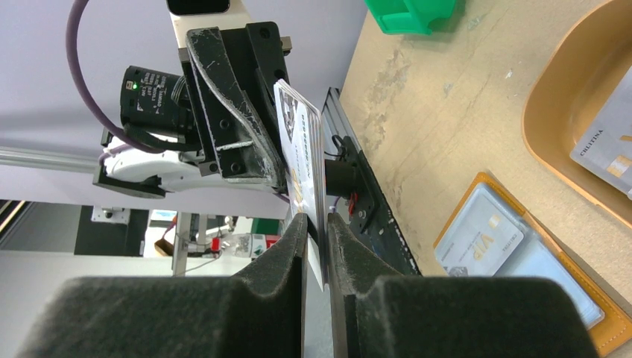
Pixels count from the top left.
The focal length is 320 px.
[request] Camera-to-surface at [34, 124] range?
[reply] The surface at [34, 124] is at a depth of 71.1cm.
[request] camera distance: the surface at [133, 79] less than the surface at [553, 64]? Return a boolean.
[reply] false
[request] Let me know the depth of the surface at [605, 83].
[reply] As far as I can tell, the surface at [605, 83] is 21.0cm from the camera.
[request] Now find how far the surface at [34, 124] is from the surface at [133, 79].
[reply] The segment joining the surface at [133, 79] and the surface at [34, 124] has a length of 65.7cm.
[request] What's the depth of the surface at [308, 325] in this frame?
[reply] As far as I can tell, the surface at [308, 325] is 75.1cm from the camera.
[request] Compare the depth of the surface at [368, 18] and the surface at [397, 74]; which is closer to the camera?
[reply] Of the surface at [368, 18] and the surface at [397, 74], the shallower in depth is the surface at [397, 74].
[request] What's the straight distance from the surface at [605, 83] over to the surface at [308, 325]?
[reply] The Euclidean distance from the surface at [605, 83] to the surface at [308, 325] measures 70.4cm.
